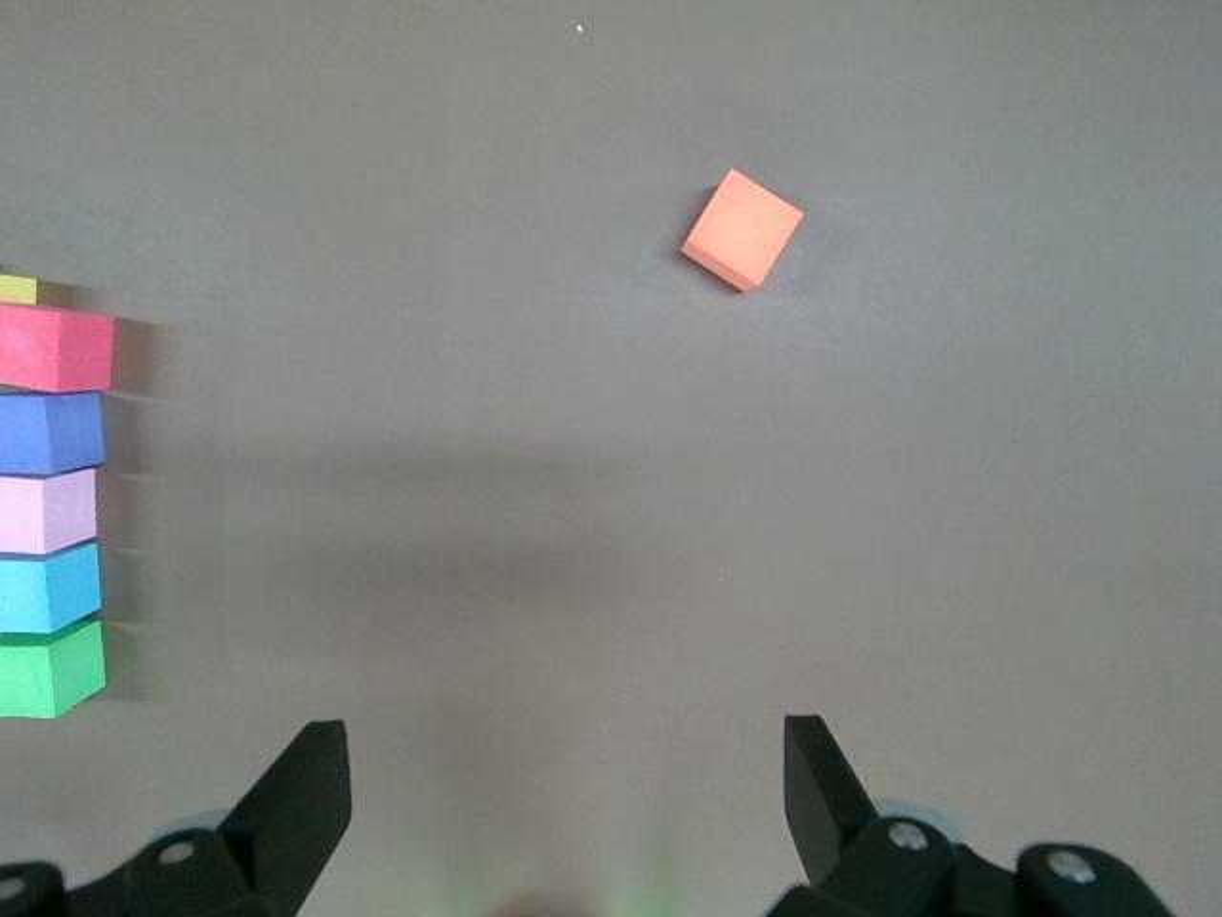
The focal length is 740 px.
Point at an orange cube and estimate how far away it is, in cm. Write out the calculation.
Location: (743, 230)
Edges: (702, 209), (777, 255)
Span in pixels = sqrt((777 - 702)^2 + (255 - 209)^2) = 88 px
Physical span ≈ 6.3 cm
Distance from the camera = focal length * physical span / span in pixels = 740 * 6.3 / 88 = 53.0 cm
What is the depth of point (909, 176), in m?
0.58
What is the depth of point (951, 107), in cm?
56.8
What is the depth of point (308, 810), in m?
0.13
